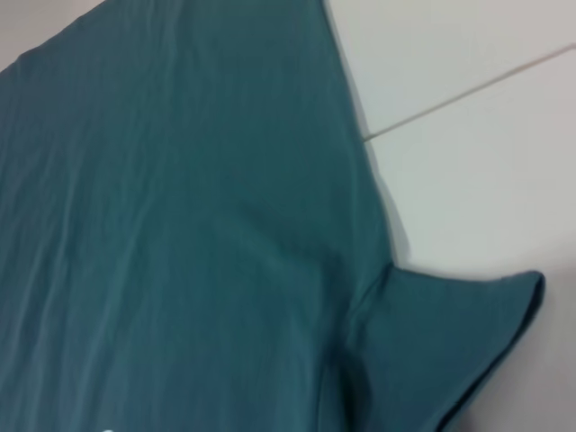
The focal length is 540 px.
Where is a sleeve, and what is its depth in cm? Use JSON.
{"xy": [428, 337], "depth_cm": 24.6}
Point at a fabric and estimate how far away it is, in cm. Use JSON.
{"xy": [201, 279], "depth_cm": 33.1}
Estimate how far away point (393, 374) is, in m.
0.24
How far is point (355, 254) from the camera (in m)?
0.28
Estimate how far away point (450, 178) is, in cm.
27.9
